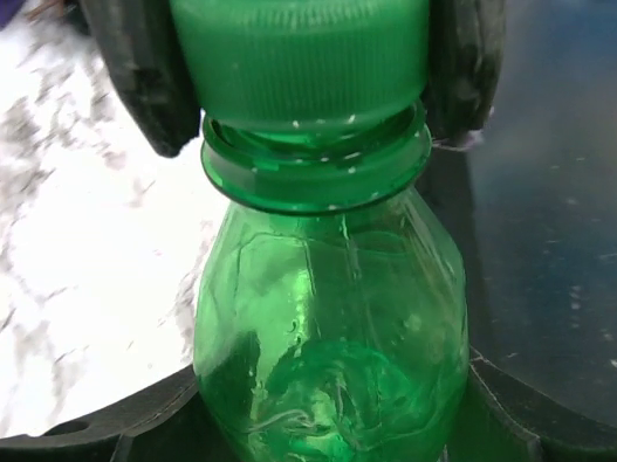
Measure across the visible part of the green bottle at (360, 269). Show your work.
Actual span ≈ 5.3 cm
Edge pixels: (203, 279), (461, 263)
Span in pixels = √((461 - 203)² + (279 - 263)²) = 258 px
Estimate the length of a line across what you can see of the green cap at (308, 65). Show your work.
Actual span ≈ 2.7 cm
Edge pixels: (187, 65), (426, 65)
Span in pixels = 426 - 187 = 239 px
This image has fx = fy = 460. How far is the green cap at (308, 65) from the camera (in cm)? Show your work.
Depth = focal length · actual span / span in pixels = 460 · 2.7 / 239 = 5.2 cm
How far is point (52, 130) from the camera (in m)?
0.331
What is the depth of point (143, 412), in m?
0.083
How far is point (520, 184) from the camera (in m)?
0.466
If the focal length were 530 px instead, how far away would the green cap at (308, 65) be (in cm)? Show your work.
Depth = focal length · actual span / span in pixels = 530 · 2.7 / 239 = 6.0 cm
